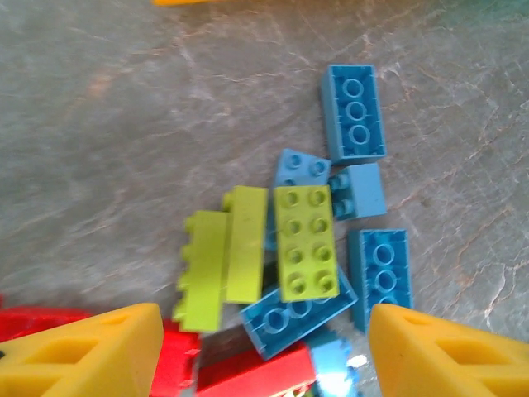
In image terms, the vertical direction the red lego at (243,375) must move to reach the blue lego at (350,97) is up.
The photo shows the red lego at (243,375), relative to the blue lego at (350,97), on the left.
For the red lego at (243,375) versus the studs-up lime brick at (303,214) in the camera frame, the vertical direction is down.
